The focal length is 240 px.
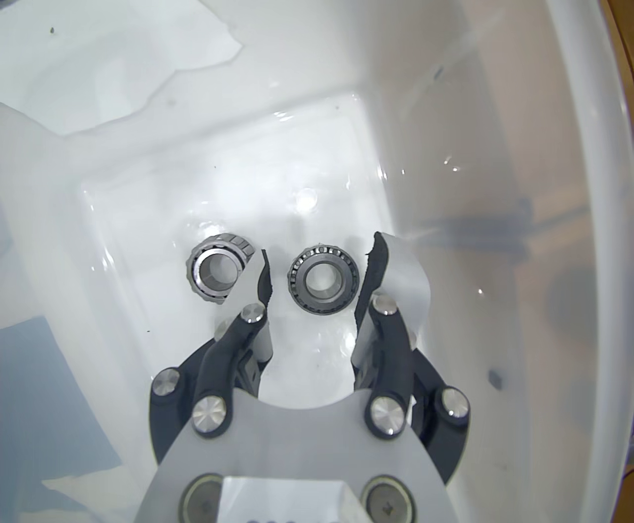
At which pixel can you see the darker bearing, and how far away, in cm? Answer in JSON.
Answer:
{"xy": [324, 284], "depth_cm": 13.2}

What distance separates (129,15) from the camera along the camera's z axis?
0.118m

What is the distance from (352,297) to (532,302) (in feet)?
0.249

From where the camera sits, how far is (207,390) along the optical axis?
6.2cm

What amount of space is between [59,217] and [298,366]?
0.545ft

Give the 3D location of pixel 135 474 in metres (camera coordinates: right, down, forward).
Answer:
(-0.122, 0.161, 0.154)

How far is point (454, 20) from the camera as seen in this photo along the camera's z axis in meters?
0.062

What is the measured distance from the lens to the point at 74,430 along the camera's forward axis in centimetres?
14.8

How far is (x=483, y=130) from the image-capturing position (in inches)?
2.66

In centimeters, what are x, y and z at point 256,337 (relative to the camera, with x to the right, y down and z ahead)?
(-1.7, 2.9, 8.1)

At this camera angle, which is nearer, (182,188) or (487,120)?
(487,120)

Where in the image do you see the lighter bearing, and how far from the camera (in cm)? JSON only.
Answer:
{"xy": [219, 270], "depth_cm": 13.2}

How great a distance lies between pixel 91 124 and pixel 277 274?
0.133m

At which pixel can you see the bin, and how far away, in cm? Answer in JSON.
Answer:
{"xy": [496, 149], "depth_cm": 6.6}

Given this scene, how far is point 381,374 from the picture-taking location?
0.064m

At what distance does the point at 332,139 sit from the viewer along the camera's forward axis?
13.0cm

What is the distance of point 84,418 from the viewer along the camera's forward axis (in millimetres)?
147

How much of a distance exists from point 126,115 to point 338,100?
11.6 cm

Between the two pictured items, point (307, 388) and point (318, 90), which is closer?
point (318, 90)
